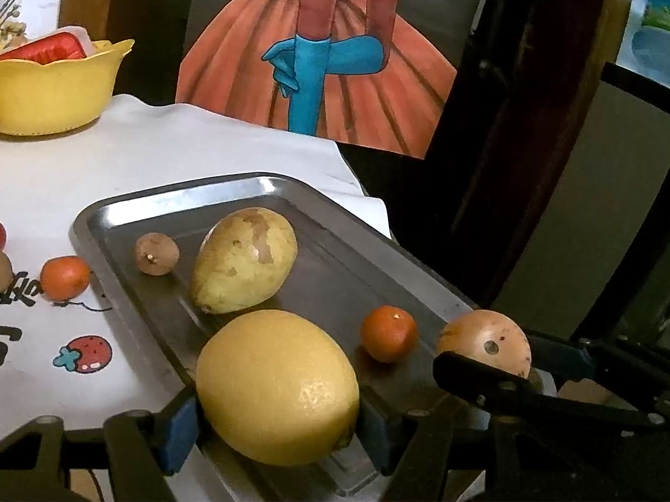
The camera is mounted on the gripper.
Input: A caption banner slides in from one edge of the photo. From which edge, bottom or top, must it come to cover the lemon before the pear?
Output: Bottom
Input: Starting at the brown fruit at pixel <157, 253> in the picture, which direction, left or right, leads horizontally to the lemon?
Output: Right
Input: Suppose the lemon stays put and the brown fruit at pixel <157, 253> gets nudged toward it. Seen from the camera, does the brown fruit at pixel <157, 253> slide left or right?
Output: Right
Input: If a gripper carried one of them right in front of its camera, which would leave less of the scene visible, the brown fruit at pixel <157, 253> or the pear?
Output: The pear
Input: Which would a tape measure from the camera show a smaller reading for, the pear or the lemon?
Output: The lemon
